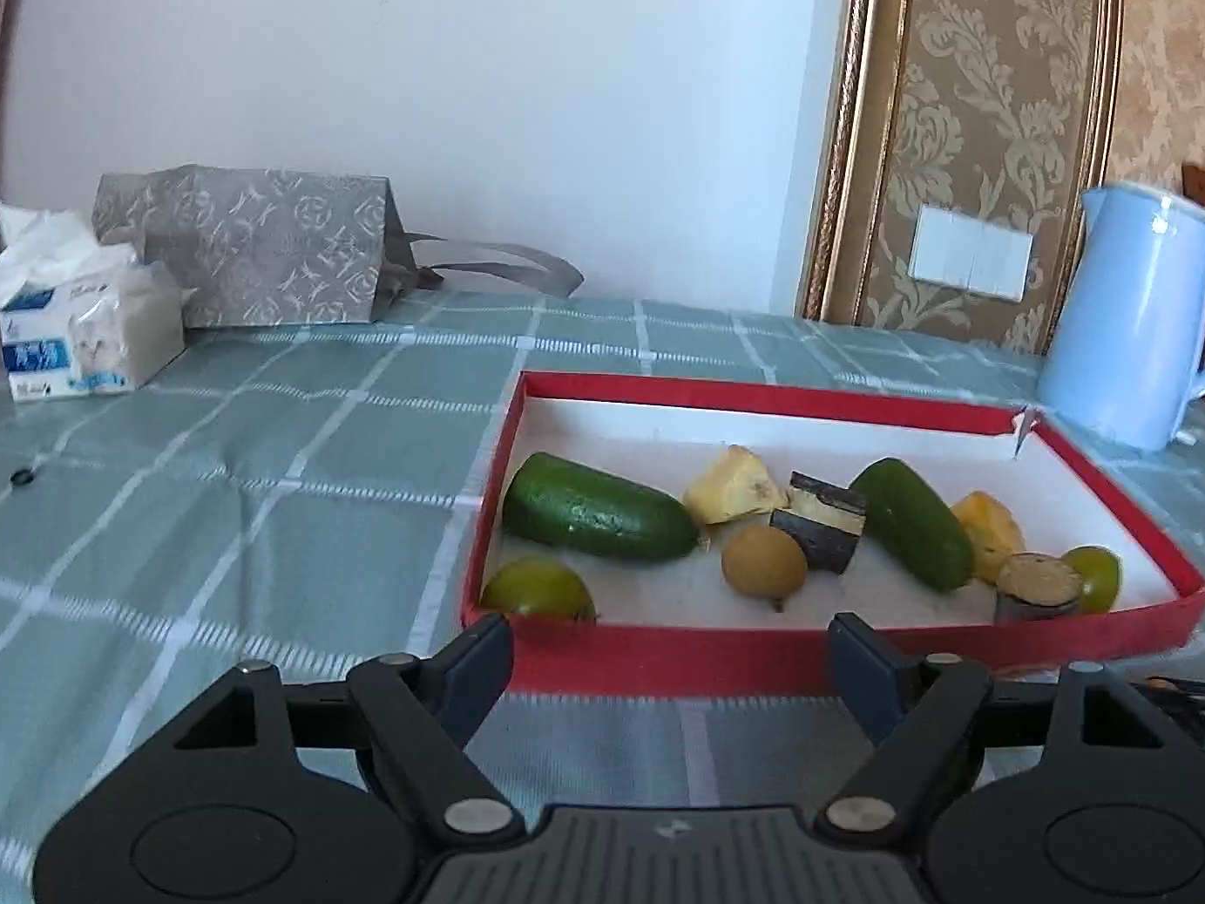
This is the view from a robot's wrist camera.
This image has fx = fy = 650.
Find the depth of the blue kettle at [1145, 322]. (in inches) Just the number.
17.8
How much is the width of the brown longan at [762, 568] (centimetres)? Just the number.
3.3
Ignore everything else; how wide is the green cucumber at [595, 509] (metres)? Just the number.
0.031
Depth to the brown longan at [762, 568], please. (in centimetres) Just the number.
23.0
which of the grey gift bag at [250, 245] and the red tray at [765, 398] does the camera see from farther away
grey gift bag
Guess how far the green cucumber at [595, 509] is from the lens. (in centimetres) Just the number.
23.7
